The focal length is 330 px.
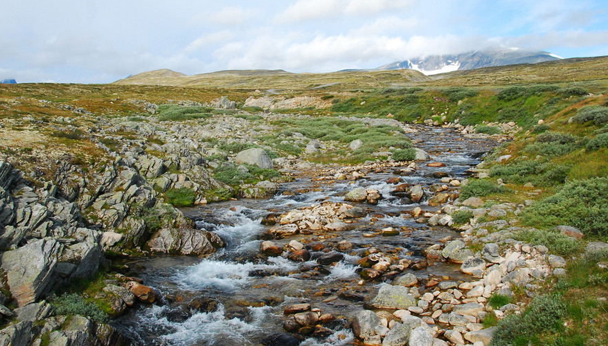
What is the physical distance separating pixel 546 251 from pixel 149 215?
14901 millimetres

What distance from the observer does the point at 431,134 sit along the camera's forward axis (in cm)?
4389

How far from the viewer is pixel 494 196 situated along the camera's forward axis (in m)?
16.1

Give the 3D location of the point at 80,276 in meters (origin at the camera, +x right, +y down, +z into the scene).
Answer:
(-6.64, 3.09, 10.20)

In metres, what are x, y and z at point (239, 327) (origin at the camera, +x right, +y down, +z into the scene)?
(-1.75, 4.23, 9.14)

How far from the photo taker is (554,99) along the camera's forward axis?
39.4 meters

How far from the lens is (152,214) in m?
14.9

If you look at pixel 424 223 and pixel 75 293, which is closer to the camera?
pixel 75 293

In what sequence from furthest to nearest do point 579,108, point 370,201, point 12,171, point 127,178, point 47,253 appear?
point 579,108, point 370,201, point 127,178, point 12,171, point 47,253

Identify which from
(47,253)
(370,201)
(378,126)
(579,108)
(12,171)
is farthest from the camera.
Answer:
(378,126)

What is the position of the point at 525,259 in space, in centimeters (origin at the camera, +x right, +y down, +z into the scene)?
(656, 255, 956)

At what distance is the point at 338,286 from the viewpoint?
11027mm

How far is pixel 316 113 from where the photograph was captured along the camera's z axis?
68.1m

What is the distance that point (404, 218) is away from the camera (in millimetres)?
16768

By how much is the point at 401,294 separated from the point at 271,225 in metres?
8.70

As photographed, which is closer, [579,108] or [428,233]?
[428,233]

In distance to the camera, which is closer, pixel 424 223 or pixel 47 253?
pixel 47 253

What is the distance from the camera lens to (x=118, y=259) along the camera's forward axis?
42.5 ft

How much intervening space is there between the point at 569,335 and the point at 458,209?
10295 mm

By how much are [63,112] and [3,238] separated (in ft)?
122

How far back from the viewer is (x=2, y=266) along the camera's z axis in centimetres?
878

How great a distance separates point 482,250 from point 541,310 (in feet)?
16.3

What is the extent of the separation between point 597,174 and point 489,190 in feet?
14.1
